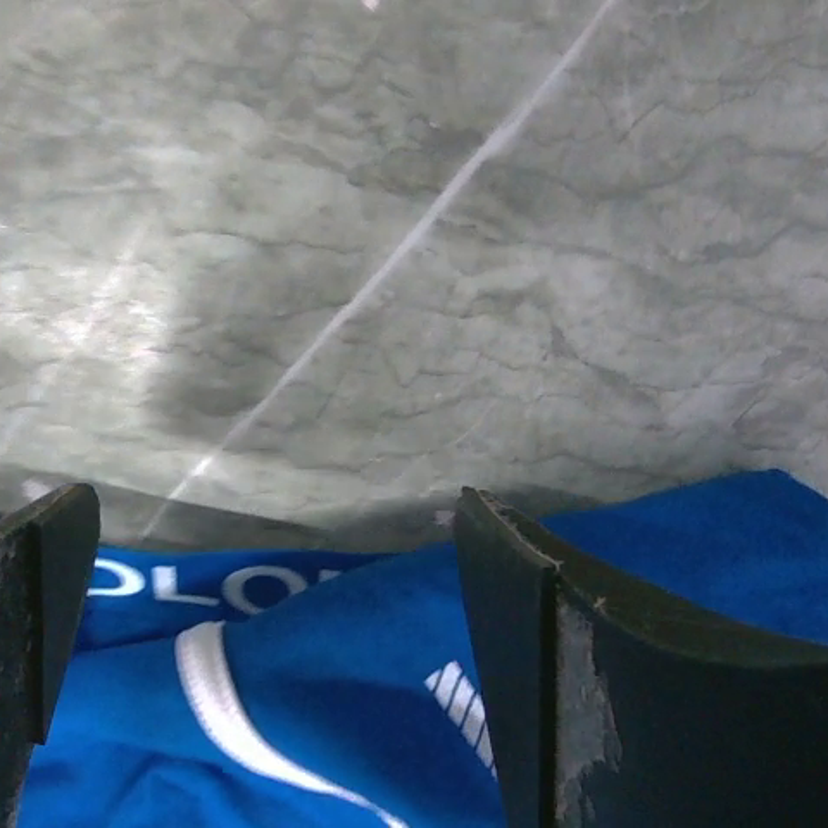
How far does the blue cloth at pixel x=268, y=702 sit to either side of the jaws?

2 mm left

